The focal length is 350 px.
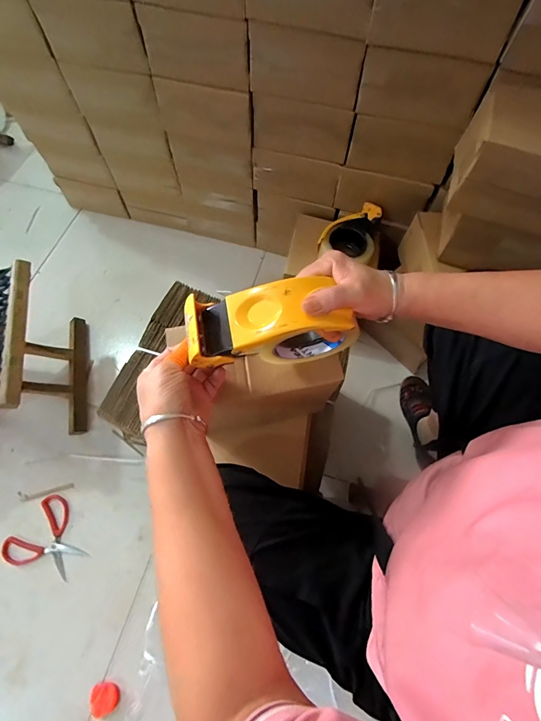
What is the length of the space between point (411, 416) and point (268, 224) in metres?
0.630

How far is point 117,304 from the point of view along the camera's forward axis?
1035 millimetres

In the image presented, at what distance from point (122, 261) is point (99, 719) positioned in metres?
1.075

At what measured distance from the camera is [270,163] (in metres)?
0.823

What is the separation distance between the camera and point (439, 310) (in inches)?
13.60

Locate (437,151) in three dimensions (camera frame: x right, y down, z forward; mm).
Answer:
(324, -405, 681)

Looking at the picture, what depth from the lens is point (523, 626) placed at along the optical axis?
19.0 cm

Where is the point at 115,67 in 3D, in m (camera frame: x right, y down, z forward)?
(-0.318, -0.600, 0.722)

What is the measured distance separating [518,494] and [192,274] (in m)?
0.974

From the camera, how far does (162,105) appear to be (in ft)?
2.523

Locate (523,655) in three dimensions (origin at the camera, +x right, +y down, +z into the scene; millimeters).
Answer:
(128, 150, 180)

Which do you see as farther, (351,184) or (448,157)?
(351,184)

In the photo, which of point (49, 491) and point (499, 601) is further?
point (49, 491)

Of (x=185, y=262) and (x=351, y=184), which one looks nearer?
(x=351, y=184)

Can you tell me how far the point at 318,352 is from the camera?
0.417 meters

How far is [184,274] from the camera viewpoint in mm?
1061

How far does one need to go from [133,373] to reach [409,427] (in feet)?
2.077

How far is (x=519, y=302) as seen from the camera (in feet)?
1.042

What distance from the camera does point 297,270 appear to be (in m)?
0.783

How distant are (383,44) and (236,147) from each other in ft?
1.152

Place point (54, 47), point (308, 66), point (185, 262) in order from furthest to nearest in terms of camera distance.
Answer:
1. point (185, 262)
2. point (54, 47)
3. point (308, 66)

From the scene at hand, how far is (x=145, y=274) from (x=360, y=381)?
0.712 meters

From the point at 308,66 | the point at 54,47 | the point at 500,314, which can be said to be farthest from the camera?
the point at 54,47
